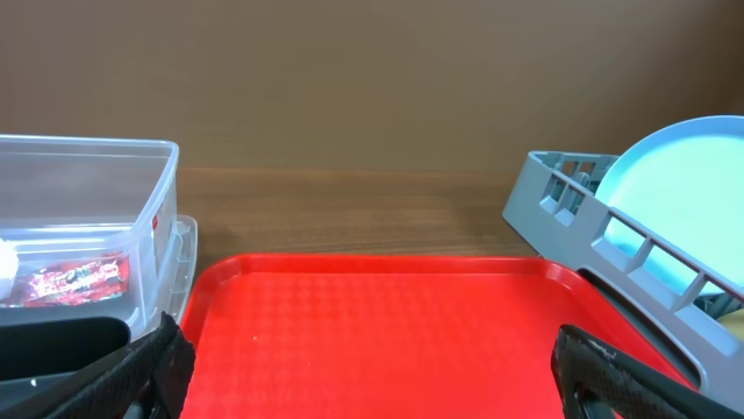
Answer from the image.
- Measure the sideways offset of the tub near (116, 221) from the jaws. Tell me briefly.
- Best guess: 28.0 centimeters left.
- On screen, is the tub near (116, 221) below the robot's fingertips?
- Nope.
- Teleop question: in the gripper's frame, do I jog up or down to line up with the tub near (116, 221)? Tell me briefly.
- Go down.
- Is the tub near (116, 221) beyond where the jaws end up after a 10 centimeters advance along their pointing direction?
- Yep
